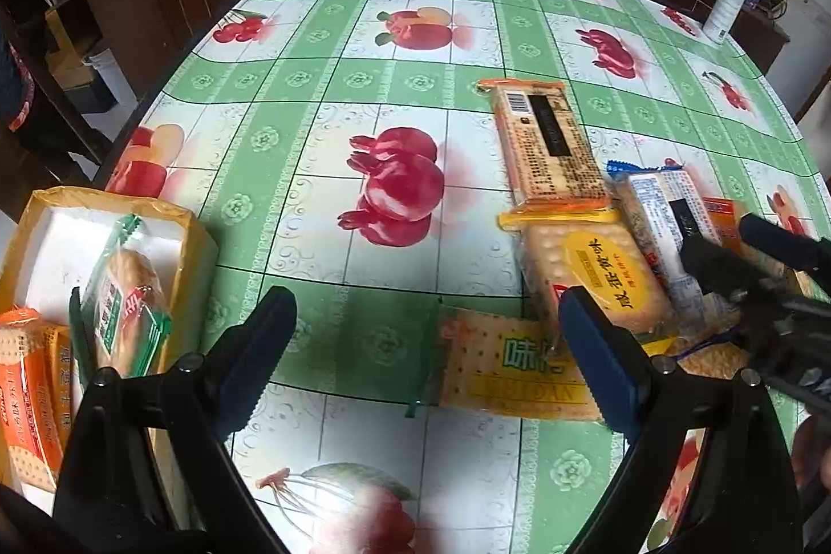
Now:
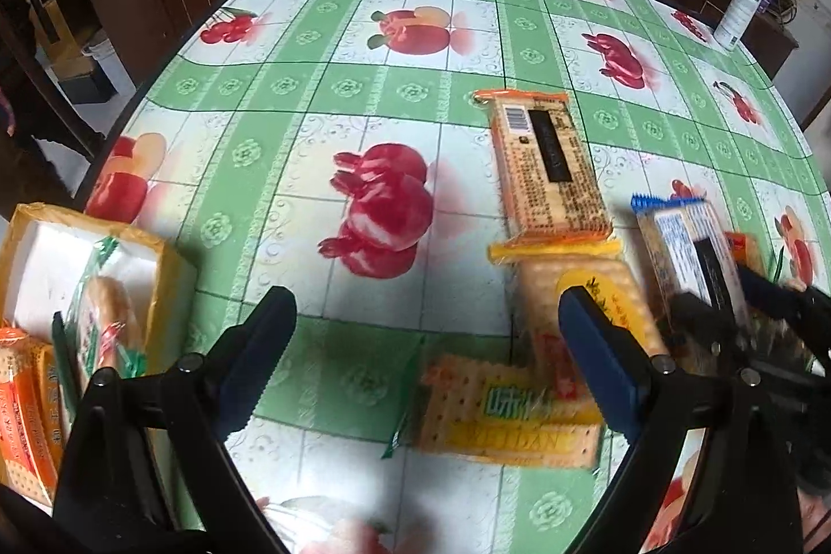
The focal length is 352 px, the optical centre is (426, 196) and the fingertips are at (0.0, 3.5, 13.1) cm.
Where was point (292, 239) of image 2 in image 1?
[312, 214]
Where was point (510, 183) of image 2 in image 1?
[514, 158]
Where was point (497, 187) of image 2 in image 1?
[502, 165]
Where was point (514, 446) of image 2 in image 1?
[532, 397]
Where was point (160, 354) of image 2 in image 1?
[182, 325]
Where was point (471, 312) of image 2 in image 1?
[484, 273]
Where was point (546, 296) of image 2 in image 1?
[553, 255]
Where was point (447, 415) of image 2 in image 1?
[467, 367]
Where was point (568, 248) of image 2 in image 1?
[570, 216]
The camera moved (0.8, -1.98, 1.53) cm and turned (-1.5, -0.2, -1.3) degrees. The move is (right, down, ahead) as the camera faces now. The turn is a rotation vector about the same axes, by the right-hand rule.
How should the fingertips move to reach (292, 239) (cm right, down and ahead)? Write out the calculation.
In image 1: (312, 214)
Lens distortion: small
Corrected for the turn = (312, 214) rotated by (1.5, 0.2, 1.3) degrees = (313, 202)
Parallax in y = 202 - 239 = -37 px
Pixels from centre = 202 - 196 = 6 px
Depth = (focal length · move down - pixels from centre · move ahead) / parallax = (352 · (-1.98) - 6 · 1.53) / (-37) = (-696.96 - 9.18) / (-37) = -706.14 / (-37) = 19.1 cm
Right of the camera ≈ -7.7 cm
Down from the camera ≈ 2.5 cm
Offset = (right, down, depth) - fingertips = (-7.7, 2.5, 19.1) - (0.0, 3.5, 13.1) = (-7.7, -1.0, 6.0) cm
Between the fingers? no
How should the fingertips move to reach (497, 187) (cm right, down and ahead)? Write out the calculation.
In image 1: (502, 165)
Lens distortion: small
Corrected for the turn = (502, 165) rotated by (1.5, 0.2, 1.3) degrees = (504, 157)
Parallax in y = 157 - 187 = -30 px
Pixels from centre = 157 - 196 = -39 px
Depth = (focal length · move down - pixels from centre · move ahead) / parallax = (352 · (-1.98) - (-39) · 1.53) / (-30) = (-696.96 - (-59.67)) / (-30) = -637.29 / (-30) = 21.2 cm
Right of the camera = (x - centre x) · depth / focal length = (497 - 426) · 21.2 / 352 = 4.3 cm
Down from the camera = (y - centre y) · depth / focal length = (187 - 196) · 21.2 / 352 = -0.5 cm
Offset = (right, down, depth) - fingertips = (4.3, -0.5, 21.2) - (0.0, 3.5, 13.1) = (4.3, -4.0, 8.1) cm
Between the fingers? no
